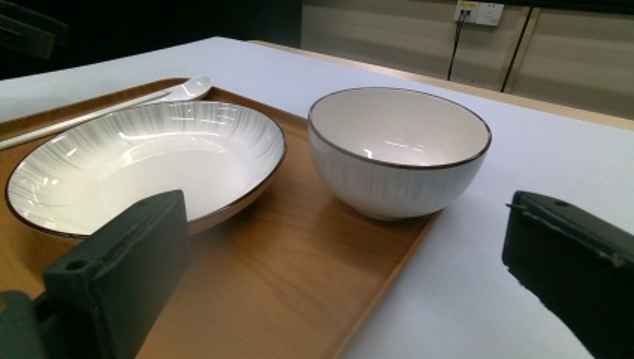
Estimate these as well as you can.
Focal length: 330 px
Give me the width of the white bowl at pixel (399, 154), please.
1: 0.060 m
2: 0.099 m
2
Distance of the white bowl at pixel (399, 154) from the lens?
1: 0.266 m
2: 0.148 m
1
